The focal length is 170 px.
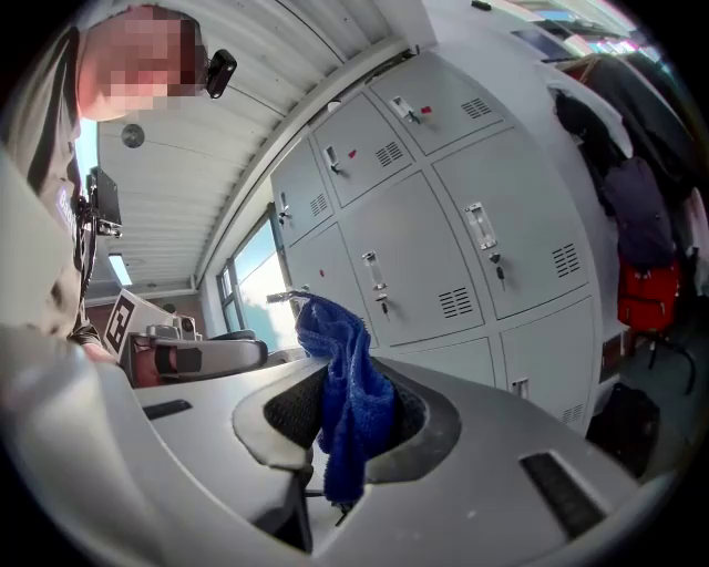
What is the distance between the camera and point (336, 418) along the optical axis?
0.08 meters

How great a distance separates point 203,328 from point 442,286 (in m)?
4.75

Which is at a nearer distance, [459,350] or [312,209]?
[459,350]

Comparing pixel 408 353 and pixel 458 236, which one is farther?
pixel 408 353

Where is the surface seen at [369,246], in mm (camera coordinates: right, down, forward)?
(44, -98, 466)

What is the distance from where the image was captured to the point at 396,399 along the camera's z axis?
0.08 m

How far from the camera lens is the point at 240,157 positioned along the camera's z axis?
136.9 cm

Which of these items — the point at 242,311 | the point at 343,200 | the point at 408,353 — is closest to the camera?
the point at 408,353

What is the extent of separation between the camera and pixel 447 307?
1.218ft

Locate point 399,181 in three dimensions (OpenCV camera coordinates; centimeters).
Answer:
(12.2, -26.9, 40.3)

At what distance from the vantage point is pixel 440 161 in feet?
1.12

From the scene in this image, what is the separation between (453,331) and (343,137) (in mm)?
696

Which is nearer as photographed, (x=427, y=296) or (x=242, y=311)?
(x=427, y=296)

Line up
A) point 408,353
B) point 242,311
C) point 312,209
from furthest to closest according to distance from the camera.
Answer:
point 242,311 → point 312,209 → point 408,353

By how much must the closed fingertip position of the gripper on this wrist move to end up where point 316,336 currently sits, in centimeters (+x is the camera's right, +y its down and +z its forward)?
(-1.9, -1.5, 0.5)

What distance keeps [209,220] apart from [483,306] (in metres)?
3.19

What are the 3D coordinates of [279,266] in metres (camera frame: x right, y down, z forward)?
(-0.869, -0.172, 1.860)

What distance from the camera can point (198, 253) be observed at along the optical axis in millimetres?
2584

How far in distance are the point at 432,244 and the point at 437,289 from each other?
0.363 ft

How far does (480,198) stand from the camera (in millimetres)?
307

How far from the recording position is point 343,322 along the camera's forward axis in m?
0.11

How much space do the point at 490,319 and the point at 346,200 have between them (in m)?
0.51

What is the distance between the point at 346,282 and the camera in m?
0.52

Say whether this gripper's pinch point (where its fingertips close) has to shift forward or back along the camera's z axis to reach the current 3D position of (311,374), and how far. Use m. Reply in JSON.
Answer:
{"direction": "back", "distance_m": 0.024}

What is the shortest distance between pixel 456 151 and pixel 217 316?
13.517 feet

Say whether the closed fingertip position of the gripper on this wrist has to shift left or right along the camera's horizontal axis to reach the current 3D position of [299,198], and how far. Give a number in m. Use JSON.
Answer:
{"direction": "left", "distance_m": 0.208}

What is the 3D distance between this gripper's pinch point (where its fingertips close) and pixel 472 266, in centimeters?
37.0
